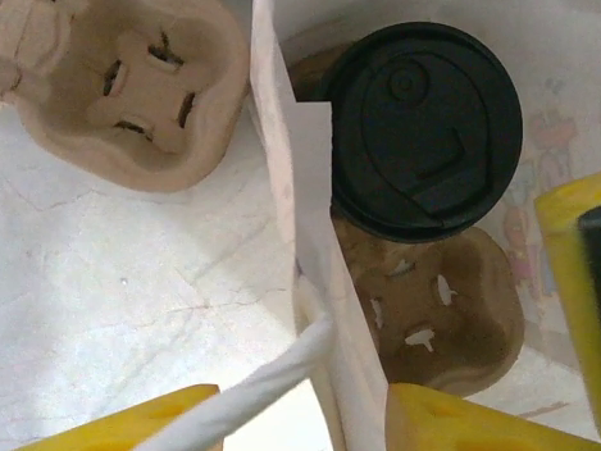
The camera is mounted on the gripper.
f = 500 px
For this image, determine the depth of the spot at (117, 379). Use millimetres. Format: JSON
=> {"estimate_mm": 321}
If I'm looking through this camera, how far away is the spot at (94, 214) (millimetres)? Format: JSON
=> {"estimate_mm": 317}
Work out how far the spot at (256, 363) is from the camera's viewpoint. Use millimetres. Format: JSON
=> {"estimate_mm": 329}
